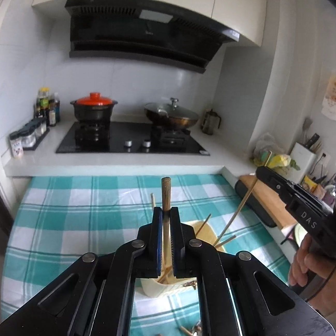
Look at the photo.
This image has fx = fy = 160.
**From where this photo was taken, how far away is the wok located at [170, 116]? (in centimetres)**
Depth: 73.4 cm.

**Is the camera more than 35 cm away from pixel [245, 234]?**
Yes

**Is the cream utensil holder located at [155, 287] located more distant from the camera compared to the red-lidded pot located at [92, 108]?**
No

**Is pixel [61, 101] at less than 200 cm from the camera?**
Yes

